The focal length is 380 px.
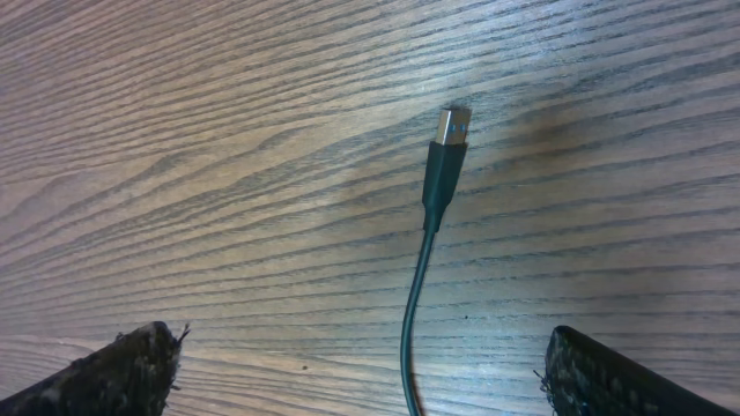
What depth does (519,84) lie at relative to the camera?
13.5 centimetres

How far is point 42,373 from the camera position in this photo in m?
0.313

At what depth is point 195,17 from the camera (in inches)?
6.83

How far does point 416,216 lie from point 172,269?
0.507 feet

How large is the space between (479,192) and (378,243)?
50mm

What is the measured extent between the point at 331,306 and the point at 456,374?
0.223 ft

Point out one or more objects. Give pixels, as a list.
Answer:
- cord [417,282]

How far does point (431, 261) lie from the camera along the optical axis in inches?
6.47

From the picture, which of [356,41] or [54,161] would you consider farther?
[54,161]

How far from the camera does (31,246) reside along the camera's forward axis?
269 mm

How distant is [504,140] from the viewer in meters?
0.141

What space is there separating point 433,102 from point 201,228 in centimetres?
14.2

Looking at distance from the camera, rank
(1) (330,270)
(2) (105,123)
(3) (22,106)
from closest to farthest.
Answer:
(1) (330,270), (2) (105,123), (3) (22,106)

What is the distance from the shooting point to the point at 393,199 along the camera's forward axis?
0.535 ft

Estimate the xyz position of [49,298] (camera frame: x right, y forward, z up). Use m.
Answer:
(-0.239, 0.279, -0.070)

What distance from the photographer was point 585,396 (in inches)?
3.20

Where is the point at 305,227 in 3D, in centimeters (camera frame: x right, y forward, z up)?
(-3.0, 18.3, -1.0)

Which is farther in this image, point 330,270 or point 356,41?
point 330,270
